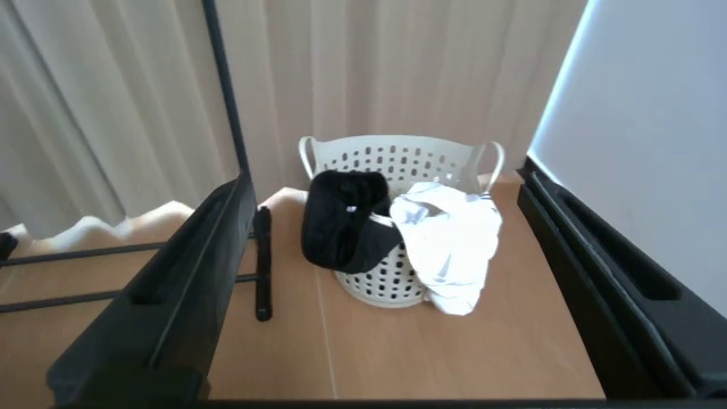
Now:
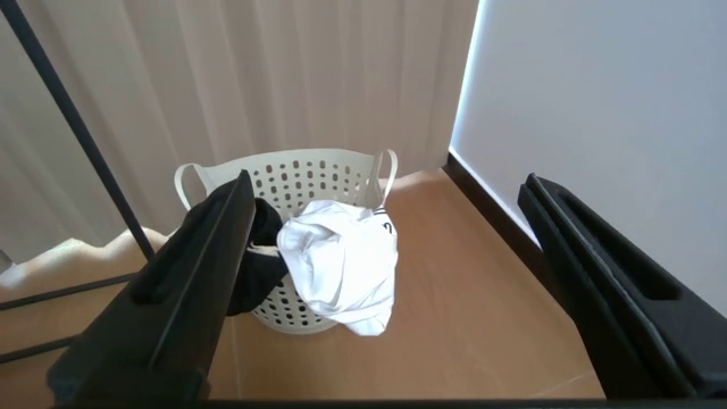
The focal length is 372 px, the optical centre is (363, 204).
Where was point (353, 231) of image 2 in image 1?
[463, 211]
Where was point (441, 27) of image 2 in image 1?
[542, 31]
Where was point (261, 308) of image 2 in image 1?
[357, 277]
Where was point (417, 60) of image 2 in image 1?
[514, 61]
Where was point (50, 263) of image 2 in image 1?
[154, 219]
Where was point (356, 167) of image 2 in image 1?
[451, 157]
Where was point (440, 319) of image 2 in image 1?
[517, 312]
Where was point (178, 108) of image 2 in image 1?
[290, 88]
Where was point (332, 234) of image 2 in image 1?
[440, 213]
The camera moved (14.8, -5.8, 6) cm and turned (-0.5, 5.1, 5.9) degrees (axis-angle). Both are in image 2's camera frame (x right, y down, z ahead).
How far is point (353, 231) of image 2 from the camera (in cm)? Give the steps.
Match in image 1: (463, 211)
Lens distortion: small
Without the rotation = (463, 211) rotated by (0.5, -5.1, -5.9) degrees = (428, 199)
Disparity in x = 428 − 353 = 75 px
Pixels from centre = 428 − 363 = 65 px
Depth = (focal length × move right − pixels from centre × move ahead) ÷ disparity = (372 × 14.8 − 65 × 6) ÷ 75 = (5505.6 − 390) ÷ 75 = 5115.6 ÷ 75 = 68.2 cm
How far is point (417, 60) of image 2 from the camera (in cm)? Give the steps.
Match in image 1: (514, 61)
Lens distortion: small
Without the rotation = (514, 61) rotated by (0.5, -5.1, -5.9) degrees = (462, 49)
Disparity in x = 462 − 417 = 45 px
Pixels from centre = 462 − 363 = 99 px
Depth = (focal length × move right − pixels from centre × move ahead) ÷ disparity = (372 × 14.8 − 99 × 6) ÷ 45 = (5505.6 − 594) ÷ 45 = 4911.6 ÷ 45 = 109.1 cm
